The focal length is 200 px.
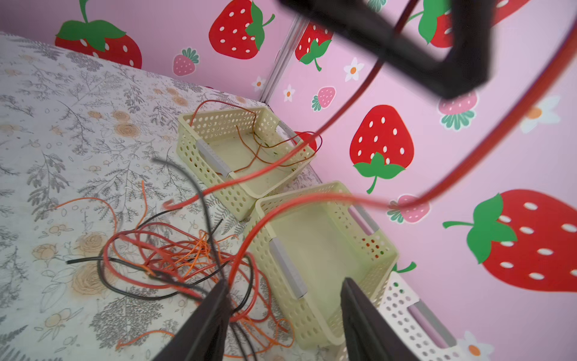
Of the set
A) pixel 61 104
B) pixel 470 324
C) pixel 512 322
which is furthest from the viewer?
pixel 470 324

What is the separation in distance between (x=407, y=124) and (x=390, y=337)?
0.55 m

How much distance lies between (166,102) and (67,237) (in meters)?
0.36

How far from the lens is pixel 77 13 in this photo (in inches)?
18.26

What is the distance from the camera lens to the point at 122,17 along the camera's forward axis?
50.3cm

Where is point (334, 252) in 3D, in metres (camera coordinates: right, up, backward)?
(0.111, -0.165, -0.459)

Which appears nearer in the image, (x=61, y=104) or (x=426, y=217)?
(x=61, y=104)

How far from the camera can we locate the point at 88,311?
0.703ft

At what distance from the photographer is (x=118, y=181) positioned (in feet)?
1.05

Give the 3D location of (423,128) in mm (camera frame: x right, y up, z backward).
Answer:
(329, 105, -481)

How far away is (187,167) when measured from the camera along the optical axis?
1.334 ft

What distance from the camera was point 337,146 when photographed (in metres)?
0.65

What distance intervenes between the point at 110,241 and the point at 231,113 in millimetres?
327

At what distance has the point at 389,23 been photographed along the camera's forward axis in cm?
8.1

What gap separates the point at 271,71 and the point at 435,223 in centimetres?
72.6

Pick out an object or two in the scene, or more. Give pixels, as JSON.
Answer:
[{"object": "orange-brown cable", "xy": [249, 146]}]

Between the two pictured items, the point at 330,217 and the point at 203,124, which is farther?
the point at 330,217

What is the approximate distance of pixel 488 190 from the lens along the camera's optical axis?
1.322 feet
